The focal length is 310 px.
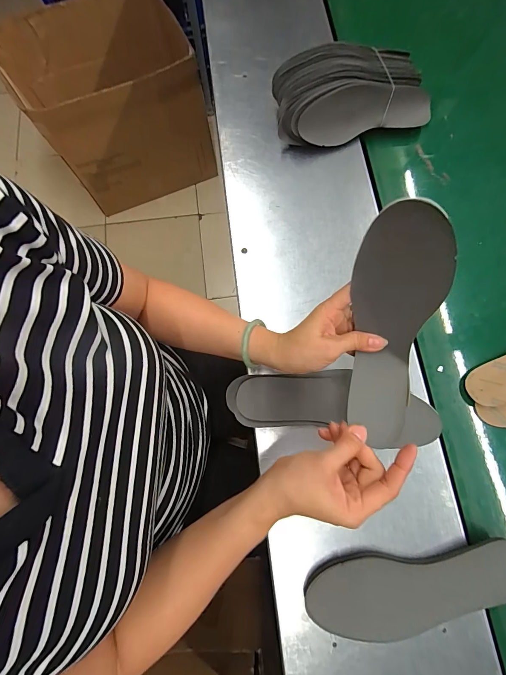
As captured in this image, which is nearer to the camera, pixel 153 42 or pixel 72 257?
pixel 72 257

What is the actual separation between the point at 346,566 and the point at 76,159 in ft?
4.316

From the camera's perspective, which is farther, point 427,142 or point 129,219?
point 129,219

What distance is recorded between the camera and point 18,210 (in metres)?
0.202

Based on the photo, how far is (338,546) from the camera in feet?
1.303

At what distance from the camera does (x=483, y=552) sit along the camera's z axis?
37.2 centimetres

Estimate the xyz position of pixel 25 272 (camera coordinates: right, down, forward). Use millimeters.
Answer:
(-141, -42, 200)

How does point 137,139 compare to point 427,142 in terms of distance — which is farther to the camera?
point 137,139

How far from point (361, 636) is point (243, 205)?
586 millimetres

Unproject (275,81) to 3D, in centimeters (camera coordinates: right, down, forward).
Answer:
(3.8, -41.7, 48.3)

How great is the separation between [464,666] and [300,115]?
741 mm

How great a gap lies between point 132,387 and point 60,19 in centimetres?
142.1

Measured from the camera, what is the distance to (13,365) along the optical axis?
18.8 centimetres

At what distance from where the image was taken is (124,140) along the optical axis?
1055 mm

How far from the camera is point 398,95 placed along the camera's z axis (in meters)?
0.502

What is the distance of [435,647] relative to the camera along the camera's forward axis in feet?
1.200

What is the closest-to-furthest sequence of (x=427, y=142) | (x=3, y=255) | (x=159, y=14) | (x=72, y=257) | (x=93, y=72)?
(x=3, y=255), (x=72, y=257), (x=427, y=142), (x=159, y=14), (x=93, y=72)

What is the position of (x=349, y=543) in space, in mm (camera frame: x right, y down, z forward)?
(122, 255, 397)

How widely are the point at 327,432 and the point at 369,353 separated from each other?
0.095 m

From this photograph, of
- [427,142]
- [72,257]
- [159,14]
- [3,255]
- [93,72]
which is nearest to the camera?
[3,255]

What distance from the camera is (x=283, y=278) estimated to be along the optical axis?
1.562ft

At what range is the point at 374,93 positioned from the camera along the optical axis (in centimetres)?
47.0

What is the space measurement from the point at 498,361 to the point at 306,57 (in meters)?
0.556
